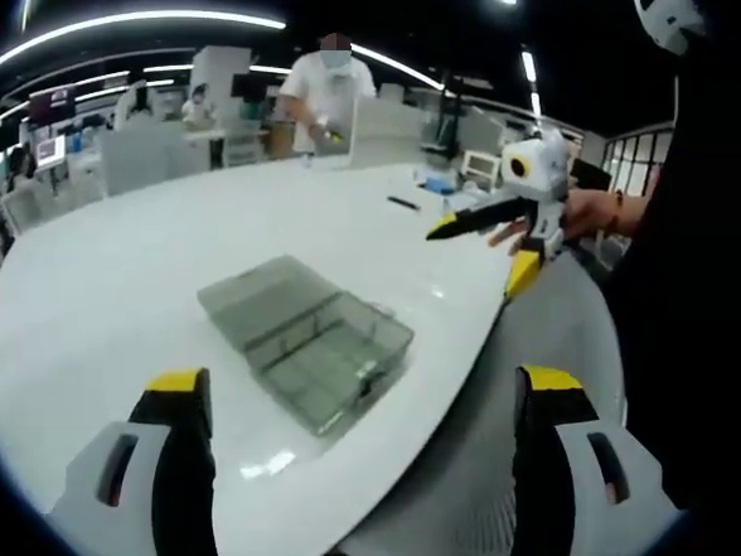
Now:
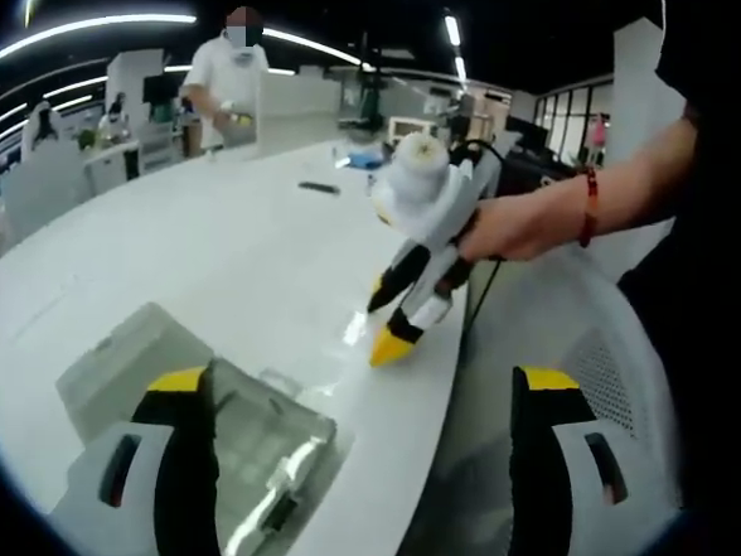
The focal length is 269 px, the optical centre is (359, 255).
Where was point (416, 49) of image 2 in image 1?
[495, 81]
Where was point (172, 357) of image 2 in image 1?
[303, 289]
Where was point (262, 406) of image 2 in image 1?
[361, 329]
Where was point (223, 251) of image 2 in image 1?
[331, 236]
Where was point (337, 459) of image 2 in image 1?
[404, 367]
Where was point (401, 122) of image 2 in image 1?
[475, 156]
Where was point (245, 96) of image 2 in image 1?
[338, 114]
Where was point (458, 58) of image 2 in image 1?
[533, 94]
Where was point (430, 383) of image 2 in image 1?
[469, 338]
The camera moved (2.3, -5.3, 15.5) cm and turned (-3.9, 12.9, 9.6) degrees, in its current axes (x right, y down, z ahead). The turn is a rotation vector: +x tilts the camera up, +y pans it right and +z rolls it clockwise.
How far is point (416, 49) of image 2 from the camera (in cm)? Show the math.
Same point in image 1: (495, 81)
Lens distortion: too large to triangulate
Depth ≈ 378.5 cm
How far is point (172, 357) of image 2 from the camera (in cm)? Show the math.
Same point in image 1: (303, 289)
Lens distortion: too large to triangulate
Depth ≈ 19.2 cm
